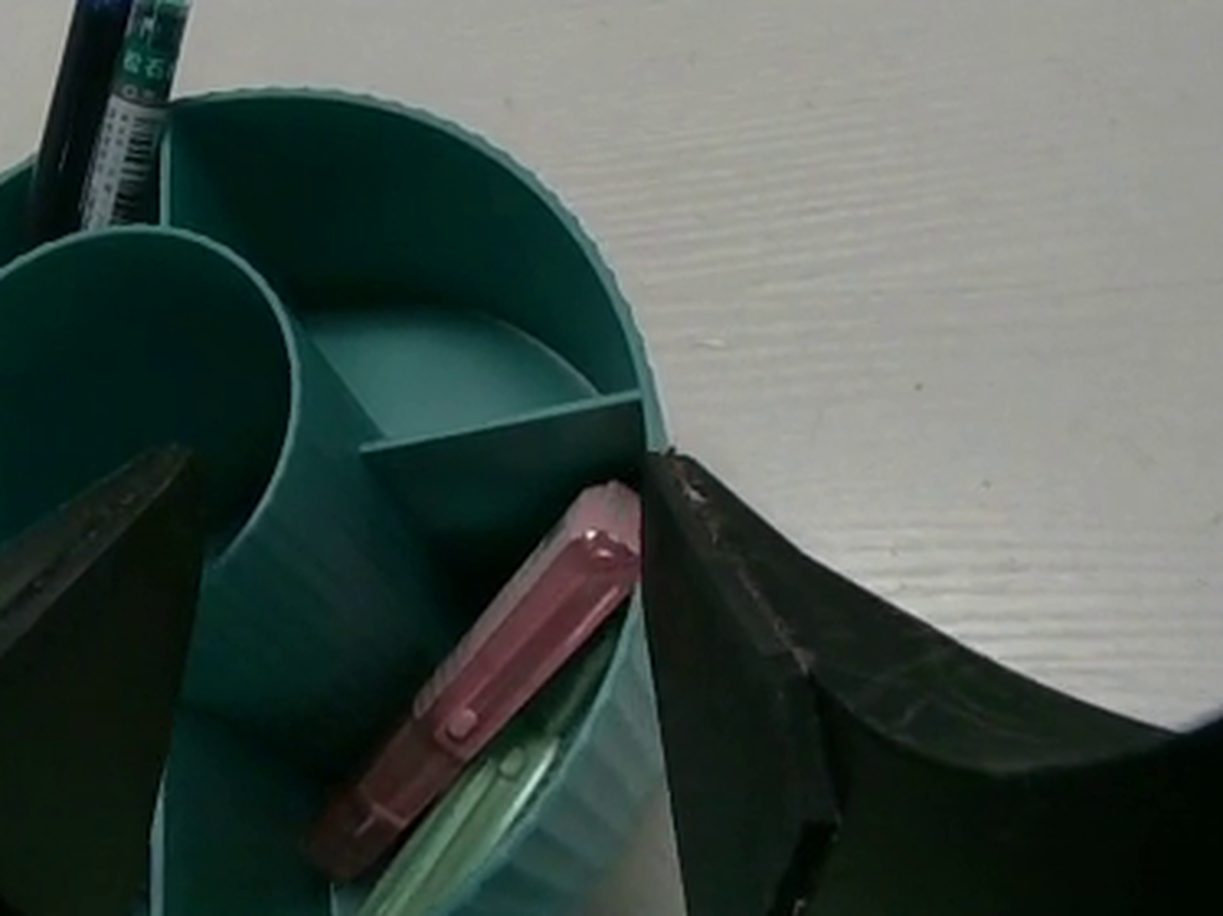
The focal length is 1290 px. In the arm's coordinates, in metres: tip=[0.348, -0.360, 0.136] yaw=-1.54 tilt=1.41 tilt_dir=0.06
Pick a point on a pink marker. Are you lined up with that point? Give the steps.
Pink marker: pixel (479, 675)
Spot straight below the gripper: (492, 613)
Gap right in the picture ≈ -0.002 m
Gap up in the picture ≈ -0.008 m
Picture right, in the arm's axes = (cos(yaw), sin(yaw)) = (cos(-1.54), sin(-1.54)) = (0.031, -1.000)
Picture up, in the arm's axes = (-sin(yaw), cos(yaw)) = (1.000, 0.031)
Move = gap right × picture right + gap up × picture up = -0.002 × (0.031, -1.000) + (-0.008) × (1.000, 0.031) = (-0.008, 0.002) m
Goal = tip + move = (0.348, -0.360) + (-0.008, 0.002) = (0.340, -0.358) m
Length of the move = √((-0.008)² + 0.002²) = 0.008 m
Lined up (within 0.02 m)? 0.008 < 0.02, so yes
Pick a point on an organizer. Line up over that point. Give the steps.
Organizer: pixel (426, 204)
Spot straight below the gripper: (492, 613)
Gap right in the picture ≈ -0.013 m
Gap up in the picture ≈ 0.080 m
Picture right, in the arm's axes = (cos(yaw), sin(yaw)) = (cos(-1.54), sin(-1.54)) = (0.031, -1.000)
Picture up, in the arm's axes = (-sin(yaw), cos(yaw)) = (1.000, 0.031)
Move = gap right × picture right + gap up × picture up = -0.013 × (0.031, -1.000) + 0.080 × (1.000, 0.031) = (0.080, 0.015) m
Goal = tip + move = (0.348, -0.360) + (0.080, 0.015) = (0.428, -0.345) m
Length of the move = √(0.080² + 0.015²) = 0.081 m
Lined up before moving (within 0.02 m)? 0.081 ≥ 0.02, so no
